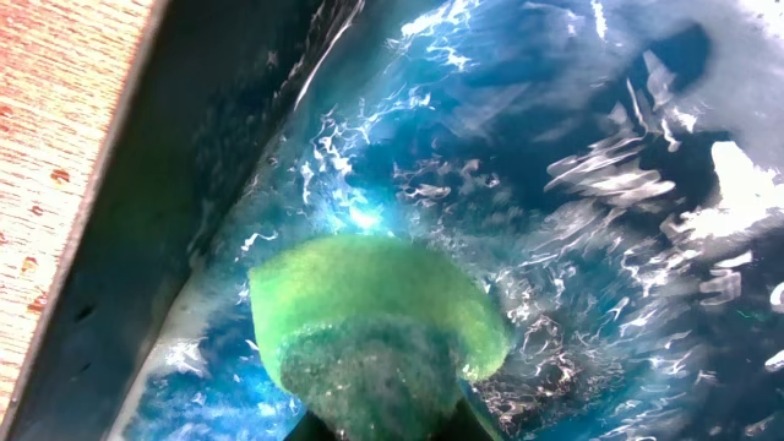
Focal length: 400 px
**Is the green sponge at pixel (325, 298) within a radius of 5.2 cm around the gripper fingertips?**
Yes

